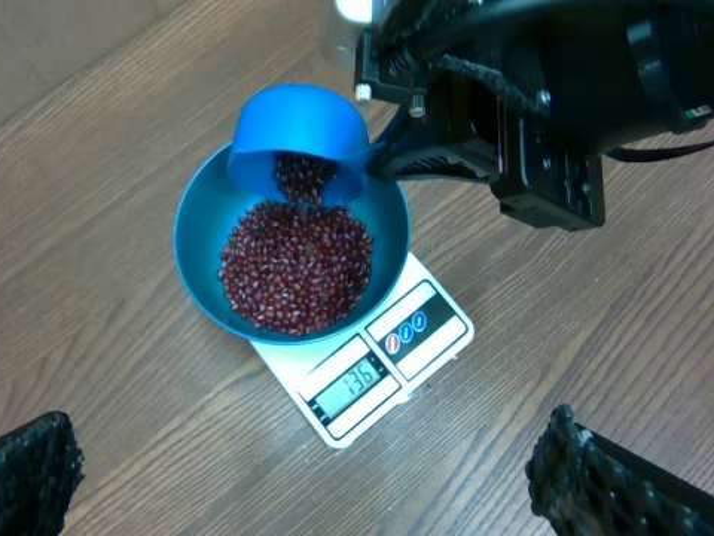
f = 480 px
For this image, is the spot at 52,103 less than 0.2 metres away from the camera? nope
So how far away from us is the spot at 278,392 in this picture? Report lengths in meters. approximately 0.398 metres
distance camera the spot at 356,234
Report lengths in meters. approximately 0.391 metres
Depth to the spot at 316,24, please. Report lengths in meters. approximately 0.526 metres
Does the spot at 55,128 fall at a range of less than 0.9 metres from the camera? yep
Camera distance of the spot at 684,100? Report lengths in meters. approximately 0.156 metres
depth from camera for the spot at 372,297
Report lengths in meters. approximately 0.366 metres
